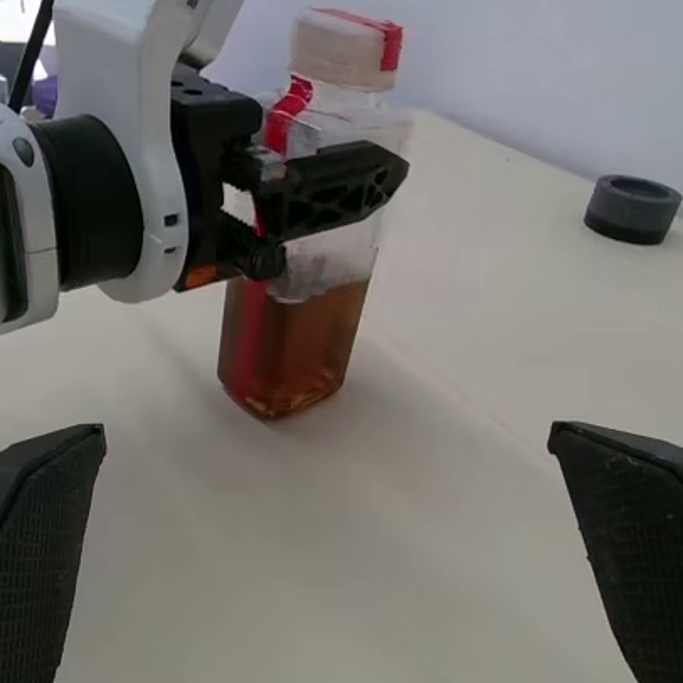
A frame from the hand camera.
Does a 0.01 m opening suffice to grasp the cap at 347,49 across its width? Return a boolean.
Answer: False
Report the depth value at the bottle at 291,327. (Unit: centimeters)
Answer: About 27.2 cm.
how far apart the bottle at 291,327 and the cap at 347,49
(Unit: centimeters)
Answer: About 10.4 cm.
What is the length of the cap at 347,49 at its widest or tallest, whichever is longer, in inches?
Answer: About 1.5 in.
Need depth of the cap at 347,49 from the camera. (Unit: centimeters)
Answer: About 21.6 cm.
